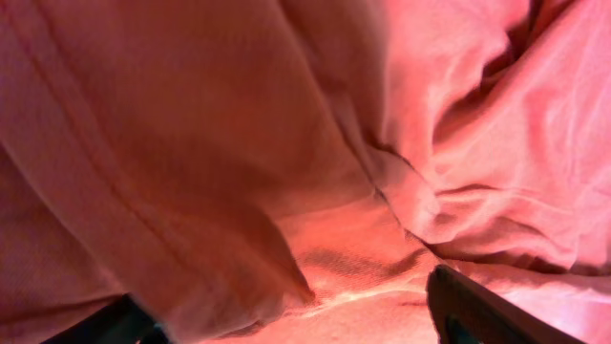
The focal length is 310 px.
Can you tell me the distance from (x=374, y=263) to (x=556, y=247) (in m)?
0.178

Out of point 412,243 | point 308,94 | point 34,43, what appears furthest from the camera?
point 412,243

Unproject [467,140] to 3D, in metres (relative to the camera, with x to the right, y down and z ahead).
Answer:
(0.081, -0.016, 0.157)

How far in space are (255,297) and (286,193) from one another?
0.128 feet

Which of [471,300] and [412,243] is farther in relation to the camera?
[412,243]

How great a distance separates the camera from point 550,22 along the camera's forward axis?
16.4cm

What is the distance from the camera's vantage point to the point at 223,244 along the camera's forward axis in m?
0.105

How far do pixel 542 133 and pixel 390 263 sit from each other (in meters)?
0.133

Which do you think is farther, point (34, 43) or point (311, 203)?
point (311, 203)

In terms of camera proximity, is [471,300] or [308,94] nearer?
[471,300]

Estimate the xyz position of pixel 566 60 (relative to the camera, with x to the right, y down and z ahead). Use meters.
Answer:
(0.154, -0.067, 0.183)

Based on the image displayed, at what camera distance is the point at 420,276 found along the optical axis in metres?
0.161

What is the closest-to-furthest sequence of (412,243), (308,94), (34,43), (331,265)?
(34,43) → (308,94) → (331,265) → (412,243)

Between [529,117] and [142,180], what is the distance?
0.668ft

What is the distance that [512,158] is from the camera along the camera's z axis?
0.602 ft

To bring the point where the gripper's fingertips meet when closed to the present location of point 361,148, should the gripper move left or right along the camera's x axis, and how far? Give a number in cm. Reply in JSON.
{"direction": "right", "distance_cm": 2.3}

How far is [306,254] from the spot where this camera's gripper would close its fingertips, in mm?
33

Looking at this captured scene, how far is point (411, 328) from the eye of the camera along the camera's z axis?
17.4cm

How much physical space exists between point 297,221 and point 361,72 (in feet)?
0.205

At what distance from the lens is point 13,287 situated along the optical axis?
8.1 cm

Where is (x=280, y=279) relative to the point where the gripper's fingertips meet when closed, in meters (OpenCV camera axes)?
(-0.010, 0.007, 0.023)

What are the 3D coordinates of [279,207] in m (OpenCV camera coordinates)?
(-0.011, 0.013, 0.115)

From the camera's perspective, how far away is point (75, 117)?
3.17 inches

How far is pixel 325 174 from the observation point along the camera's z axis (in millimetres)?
120

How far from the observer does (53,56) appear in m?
0.076

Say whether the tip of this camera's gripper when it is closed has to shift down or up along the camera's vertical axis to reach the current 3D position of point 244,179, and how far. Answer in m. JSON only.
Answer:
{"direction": "up", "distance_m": 0.031}

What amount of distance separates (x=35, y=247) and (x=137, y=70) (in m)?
0.055
